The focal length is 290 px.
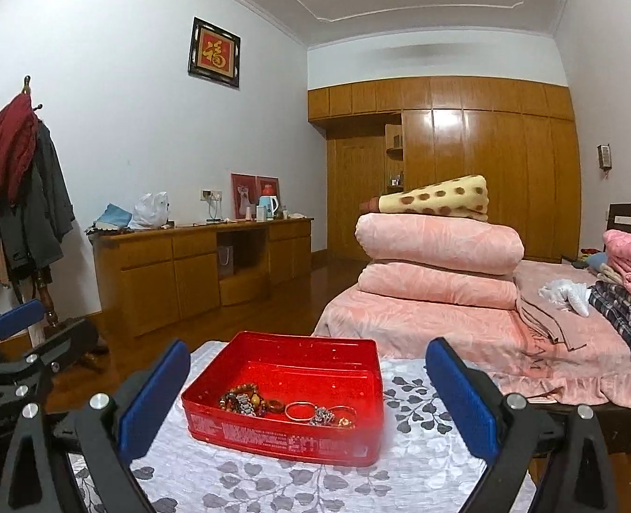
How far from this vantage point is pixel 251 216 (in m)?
2.471

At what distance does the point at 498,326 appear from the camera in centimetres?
77.3

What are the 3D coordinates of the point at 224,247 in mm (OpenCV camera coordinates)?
(-674, -69, 2072)

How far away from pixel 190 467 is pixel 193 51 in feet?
9.297

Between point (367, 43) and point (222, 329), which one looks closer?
point (222, 329)

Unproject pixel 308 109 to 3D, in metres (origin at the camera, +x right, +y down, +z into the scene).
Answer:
(-0.083, -2.053, 3.678)

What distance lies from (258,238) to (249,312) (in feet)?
2.301

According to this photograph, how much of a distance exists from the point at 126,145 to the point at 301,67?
2.821m

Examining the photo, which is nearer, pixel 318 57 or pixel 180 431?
pixel 180 431

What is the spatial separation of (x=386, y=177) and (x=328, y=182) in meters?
0.944

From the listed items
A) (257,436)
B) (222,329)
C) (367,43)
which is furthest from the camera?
(367,43)

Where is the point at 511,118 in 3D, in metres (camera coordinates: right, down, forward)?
(2.278, -1.604, 2.487)

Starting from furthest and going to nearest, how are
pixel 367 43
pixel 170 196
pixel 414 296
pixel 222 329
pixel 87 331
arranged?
1. pixel 367 43
2. pixel 170 196
3. pixel 222 329
4. pixel 414 296
5. pixel 87 331

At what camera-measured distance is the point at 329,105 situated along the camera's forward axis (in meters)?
3.538

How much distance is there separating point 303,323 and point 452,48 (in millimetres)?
3669

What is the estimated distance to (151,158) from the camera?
1.839 m

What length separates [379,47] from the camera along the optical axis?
3.085m

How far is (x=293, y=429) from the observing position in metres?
0.273

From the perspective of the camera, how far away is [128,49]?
1397mm

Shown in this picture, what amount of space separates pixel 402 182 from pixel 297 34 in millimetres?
2527

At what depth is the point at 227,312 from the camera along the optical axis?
6.504ft

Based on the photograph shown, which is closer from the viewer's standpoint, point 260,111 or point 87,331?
point 87,331

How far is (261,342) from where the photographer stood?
507 mm
